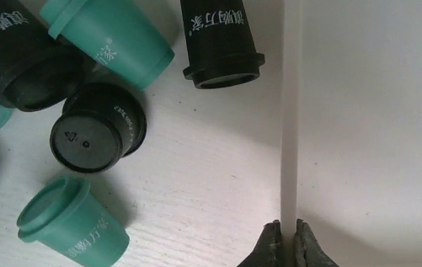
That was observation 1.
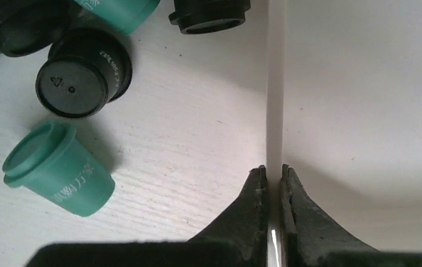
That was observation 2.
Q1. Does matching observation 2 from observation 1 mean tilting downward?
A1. Yes

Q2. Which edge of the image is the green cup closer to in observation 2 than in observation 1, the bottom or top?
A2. Top

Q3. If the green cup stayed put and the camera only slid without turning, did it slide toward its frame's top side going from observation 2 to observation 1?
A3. Yes

